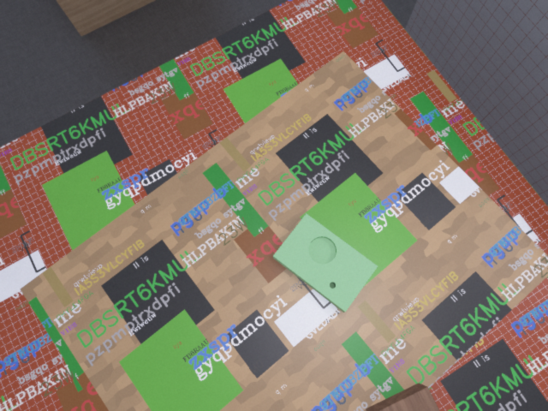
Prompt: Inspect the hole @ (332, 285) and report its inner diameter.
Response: 8 mm

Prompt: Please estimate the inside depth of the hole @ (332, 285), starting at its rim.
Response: 15 mm

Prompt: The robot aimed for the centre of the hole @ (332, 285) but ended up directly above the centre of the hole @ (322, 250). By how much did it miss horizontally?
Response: 45 mm

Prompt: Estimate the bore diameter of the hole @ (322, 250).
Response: 35 mm

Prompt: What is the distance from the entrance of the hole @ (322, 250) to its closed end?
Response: 7 mm

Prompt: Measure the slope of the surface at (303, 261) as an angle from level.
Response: 0 deg

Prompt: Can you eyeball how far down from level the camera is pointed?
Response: 74 deg

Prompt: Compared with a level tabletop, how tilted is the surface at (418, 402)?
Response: 0 deg

